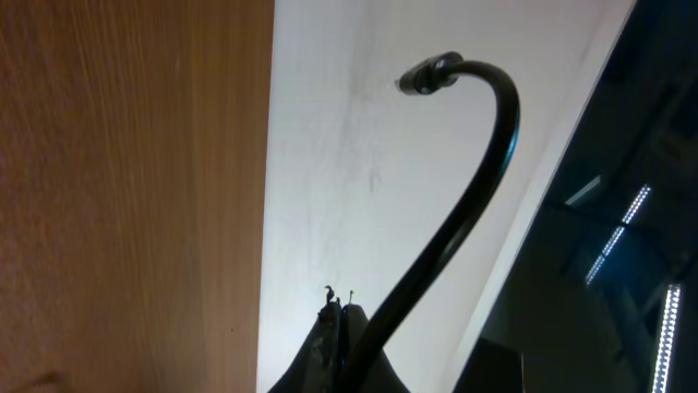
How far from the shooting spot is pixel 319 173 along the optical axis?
0.522m

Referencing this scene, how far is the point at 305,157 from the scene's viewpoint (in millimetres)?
520

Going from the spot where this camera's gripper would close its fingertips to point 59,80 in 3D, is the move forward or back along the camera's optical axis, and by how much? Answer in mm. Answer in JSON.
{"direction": "forward", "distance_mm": 156}

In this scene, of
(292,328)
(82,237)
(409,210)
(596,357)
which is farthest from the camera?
(596,357)

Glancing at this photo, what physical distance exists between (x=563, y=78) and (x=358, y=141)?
243 mm

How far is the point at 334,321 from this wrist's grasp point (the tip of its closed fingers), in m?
0.016

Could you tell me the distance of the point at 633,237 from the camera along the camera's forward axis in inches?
72.25

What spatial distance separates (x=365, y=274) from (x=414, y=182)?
180mm

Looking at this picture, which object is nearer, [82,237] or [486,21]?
[82,237]

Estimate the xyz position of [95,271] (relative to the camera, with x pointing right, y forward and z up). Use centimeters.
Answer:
(-23.6, 32.5, -6.8)

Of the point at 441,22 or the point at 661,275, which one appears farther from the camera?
the point at 661,275

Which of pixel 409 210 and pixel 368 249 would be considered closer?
pixel 409 210

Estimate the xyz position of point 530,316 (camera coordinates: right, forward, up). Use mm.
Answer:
(1125, 2188, -738)

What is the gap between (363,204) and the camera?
1.685 feet

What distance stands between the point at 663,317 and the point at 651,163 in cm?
88.1

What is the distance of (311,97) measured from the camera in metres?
0.480

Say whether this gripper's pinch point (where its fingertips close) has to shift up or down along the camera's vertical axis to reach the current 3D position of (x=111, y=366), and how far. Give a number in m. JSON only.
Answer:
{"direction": "down", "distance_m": 0.148}

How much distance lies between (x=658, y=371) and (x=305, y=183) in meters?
2.561

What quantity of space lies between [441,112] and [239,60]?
0.249 m

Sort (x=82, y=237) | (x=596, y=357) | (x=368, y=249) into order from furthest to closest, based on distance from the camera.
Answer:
(x=596, y=357) > (x=368, y=249) > (x=82, y=237)

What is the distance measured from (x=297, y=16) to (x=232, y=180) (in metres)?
0.227

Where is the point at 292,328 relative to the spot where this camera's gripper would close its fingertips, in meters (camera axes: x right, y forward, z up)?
(-0.110, 0.591, -0.220)

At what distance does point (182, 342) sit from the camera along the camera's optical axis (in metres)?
0.483

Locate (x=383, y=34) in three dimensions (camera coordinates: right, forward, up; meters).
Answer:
(0.039, 0.412, 0.190)

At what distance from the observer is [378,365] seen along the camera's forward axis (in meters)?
0.063

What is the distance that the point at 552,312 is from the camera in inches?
83.70

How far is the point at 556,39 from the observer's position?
0.349m
